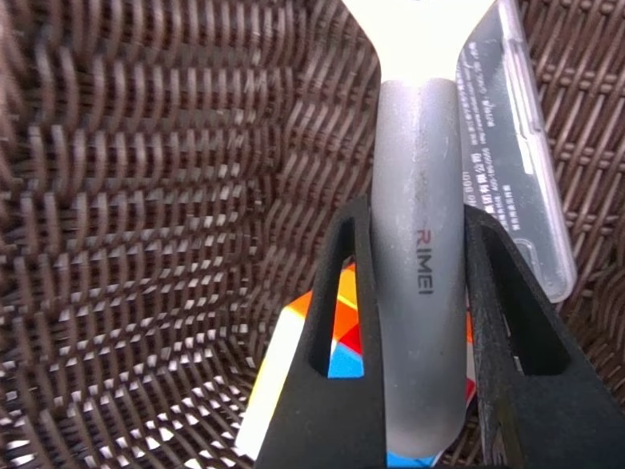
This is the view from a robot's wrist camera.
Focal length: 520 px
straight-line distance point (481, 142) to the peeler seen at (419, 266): 4.0 cm
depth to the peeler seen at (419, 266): 14.8 cm
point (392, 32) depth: 15.1 cm
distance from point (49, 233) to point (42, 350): 4.3 cm
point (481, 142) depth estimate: 14.4 cm
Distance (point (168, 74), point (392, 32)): 7.1 cm
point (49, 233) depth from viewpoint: 16.9 cm
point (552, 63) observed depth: 15.0 cm
